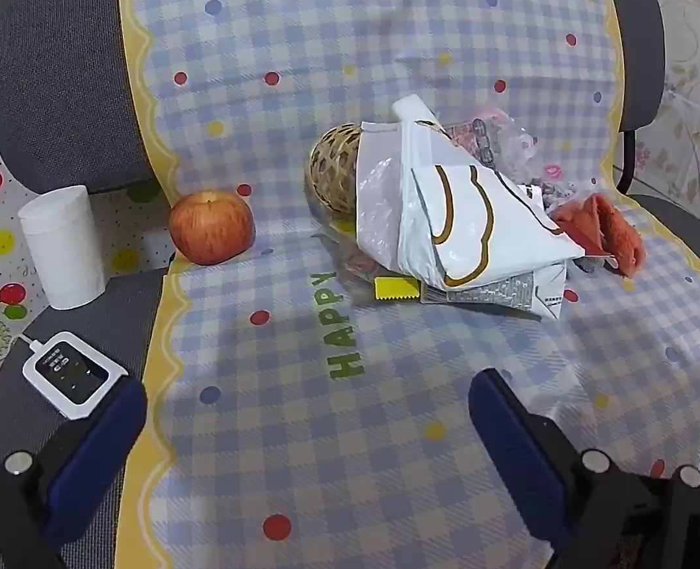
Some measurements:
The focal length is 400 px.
Going straight from the woven ball at (335, 172) to the white paper roll at (65, 250) covers 253 mm.
Going straight from pixel (69, 135) to the apple at (211, 227) covers 174 mm.
Going straight from pixel (604, 281) to pixel (390, 272) covers 238 mm.
Going straight from pixel (399, 401) to pixel (158, 53) covers 345 mm.
Going straight from pixel (257, 525) to pixel (34, 281) covers 516 mm.
The z-distance from the camera to the white paper roll at (65, 250) is 295 mm.
Looking at pixel (399, 401) and pixel (158, 53), what sits nearer the lens is pixel (399, 401).
